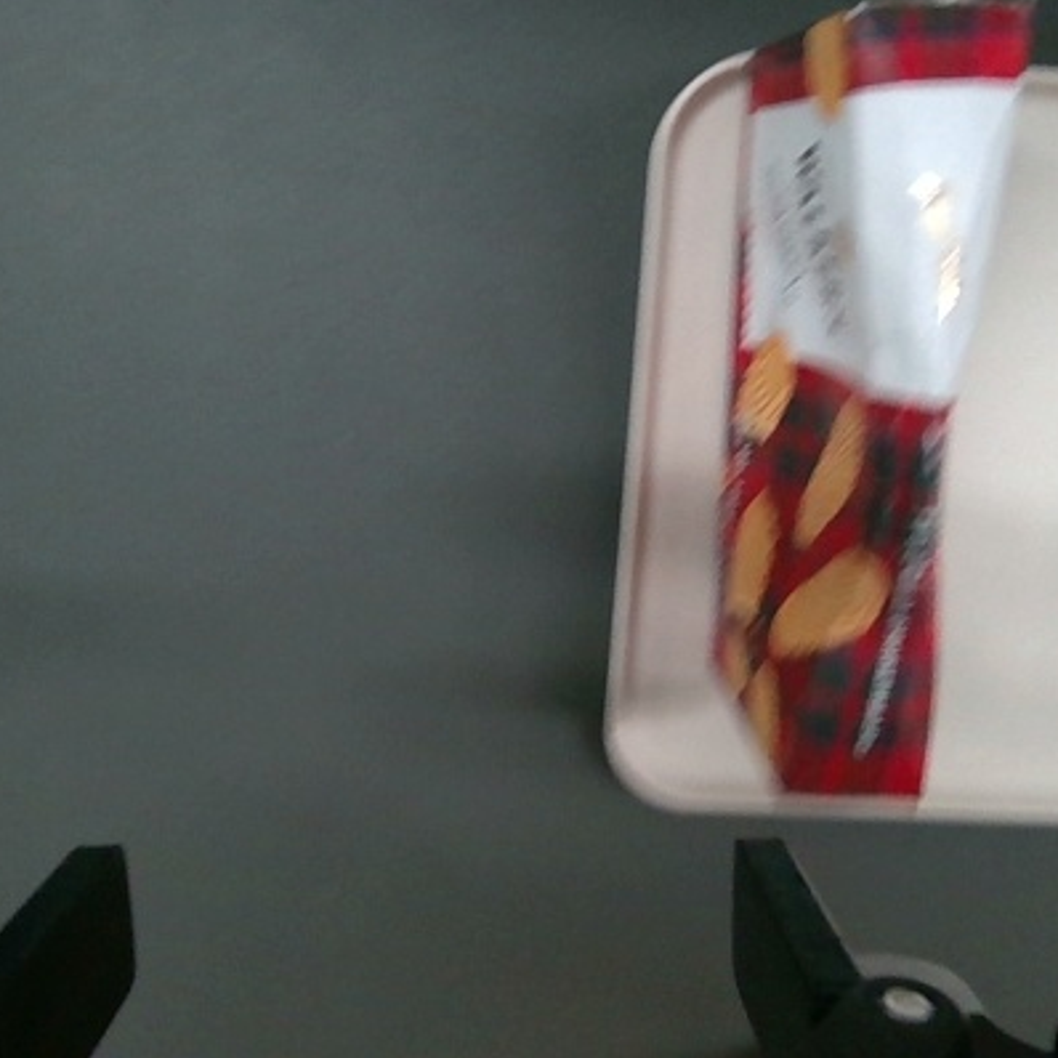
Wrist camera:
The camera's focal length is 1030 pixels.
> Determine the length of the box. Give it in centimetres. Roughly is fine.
Roughly 19 centimetres.
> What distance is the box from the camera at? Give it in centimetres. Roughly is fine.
Roughly 25 centimetres from the viewpoint.
